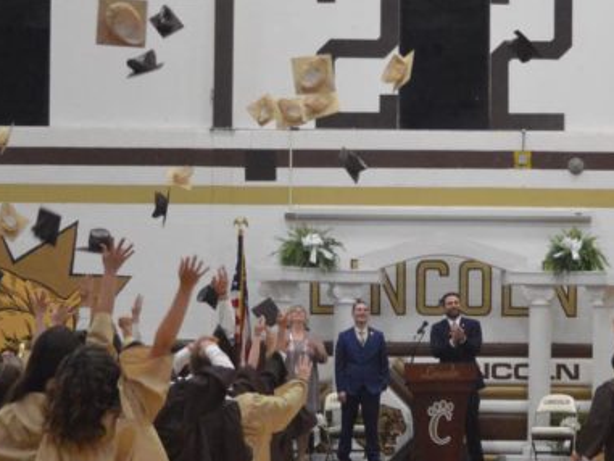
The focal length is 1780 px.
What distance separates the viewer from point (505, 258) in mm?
18198

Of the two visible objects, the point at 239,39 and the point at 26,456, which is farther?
the point at 239,39

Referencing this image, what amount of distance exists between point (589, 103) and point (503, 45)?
44.3 inches

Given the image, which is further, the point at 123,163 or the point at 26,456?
the point at 123,163

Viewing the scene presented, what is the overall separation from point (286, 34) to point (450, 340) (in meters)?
4.65

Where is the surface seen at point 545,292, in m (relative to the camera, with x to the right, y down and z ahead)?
(2.42, 0.63, 17.91)

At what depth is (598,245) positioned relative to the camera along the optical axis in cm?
1872

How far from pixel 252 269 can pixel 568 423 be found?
12.5 ft

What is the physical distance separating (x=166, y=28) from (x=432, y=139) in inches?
119

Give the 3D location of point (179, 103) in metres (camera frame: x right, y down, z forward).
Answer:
(-1.37, -1.37, 19.52)

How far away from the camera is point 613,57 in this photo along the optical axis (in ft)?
62.9

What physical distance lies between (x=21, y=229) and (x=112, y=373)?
12697mm

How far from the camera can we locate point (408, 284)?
62.5 feet

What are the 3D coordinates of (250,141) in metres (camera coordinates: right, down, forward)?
(-0.60, -0.96, 19.23)

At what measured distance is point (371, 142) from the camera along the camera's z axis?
62.8 ft

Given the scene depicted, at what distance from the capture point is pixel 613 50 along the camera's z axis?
19.2 metres

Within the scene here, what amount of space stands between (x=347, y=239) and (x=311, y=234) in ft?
2.00

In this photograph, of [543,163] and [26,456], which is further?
[543,163]

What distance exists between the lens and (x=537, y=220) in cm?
1871

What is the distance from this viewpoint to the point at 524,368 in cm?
1861

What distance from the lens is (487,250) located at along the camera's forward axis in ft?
59.8
